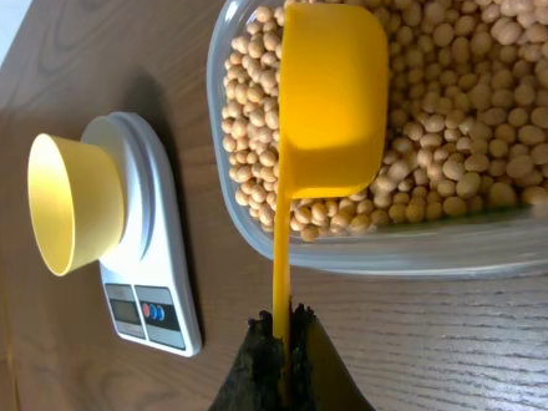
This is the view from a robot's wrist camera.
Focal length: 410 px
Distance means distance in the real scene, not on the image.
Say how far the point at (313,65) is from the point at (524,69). Around 6.6 cm.
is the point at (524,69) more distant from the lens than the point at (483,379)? No.
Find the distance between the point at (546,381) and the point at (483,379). Around 2.4 cm.
